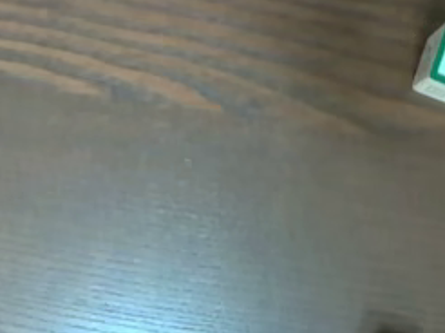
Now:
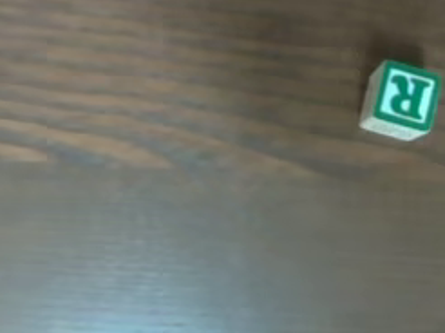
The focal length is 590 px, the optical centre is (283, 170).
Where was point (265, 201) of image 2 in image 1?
[311, 155]
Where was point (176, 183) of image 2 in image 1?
[225, 129]
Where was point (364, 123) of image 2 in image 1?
[417, 85]
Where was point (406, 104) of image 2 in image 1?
out of view
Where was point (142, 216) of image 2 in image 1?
[188, 158]
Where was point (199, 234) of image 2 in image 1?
[244, 181]
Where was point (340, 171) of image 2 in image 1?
[389, 131]
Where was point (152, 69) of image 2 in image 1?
[210, 13]
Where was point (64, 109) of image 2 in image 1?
[120, 45]
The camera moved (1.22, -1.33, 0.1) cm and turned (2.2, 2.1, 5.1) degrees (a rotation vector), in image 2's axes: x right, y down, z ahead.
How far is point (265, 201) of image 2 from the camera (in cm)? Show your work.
In image 1: (311, 155)
Lens distortion: small
Corrected for the turn = (311, 155) rotated by (-2.2, -2.1, -5.1) degrees = (289, 176)
Disparity in y = 176 - 201 = -25 px
Pixels from centre = 176 - 170 = 6 px
Depth = (focal length · move down - pixels from centre · move ahead) / disparity = (590 · (-1.33) - 6 · 0.1) / (-25) = (-784.7 - 0.6) / (-25) = -785.3 / (-25) = 31.4 cm
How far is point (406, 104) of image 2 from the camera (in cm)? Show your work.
In image 1: out of view, so can't triangulate
Depth ≈ 28.4 cm
